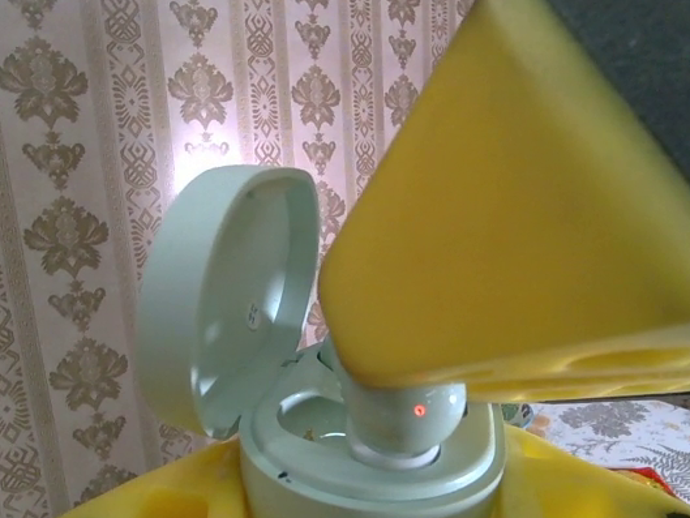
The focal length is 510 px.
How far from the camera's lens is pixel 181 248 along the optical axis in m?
0.060

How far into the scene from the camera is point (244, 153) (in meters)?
0.574

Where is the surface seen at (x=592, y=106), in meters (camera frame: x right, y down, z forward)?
(0.018, -0.011, 0.036)

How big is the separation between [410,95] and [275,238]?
2.150 ft

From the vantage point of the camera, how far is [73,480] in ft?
1.652

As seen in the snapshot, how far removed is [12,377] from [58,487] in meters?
0.120

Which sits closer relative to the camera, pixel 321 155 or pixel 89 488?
pixel 89 488

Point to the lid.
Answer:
[226,300]

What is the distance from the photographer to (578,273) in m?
0.035

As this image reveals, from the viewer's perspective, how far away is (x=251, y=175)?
7.4cm

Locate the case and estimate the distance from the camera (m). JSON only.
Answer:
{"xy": [376, 489], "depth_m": 0.058}

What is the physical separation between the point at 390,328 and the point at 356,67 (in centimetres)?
64.8

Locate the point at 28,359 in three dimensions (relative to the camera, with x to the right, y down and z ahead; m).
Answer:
(-0.290, 0.092, 0.471)

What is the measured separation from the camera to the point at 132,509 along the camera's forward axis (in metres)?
0.065

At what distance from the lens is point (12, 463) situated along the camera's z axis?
472mm

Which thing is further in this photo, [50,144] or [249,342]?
[50,144]

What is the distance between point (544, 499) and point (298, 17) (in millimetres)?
617

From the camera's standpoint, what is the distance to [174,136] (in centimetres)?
52.7

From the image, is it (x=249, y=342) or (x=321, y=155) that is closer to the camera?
(x=249, y=342)
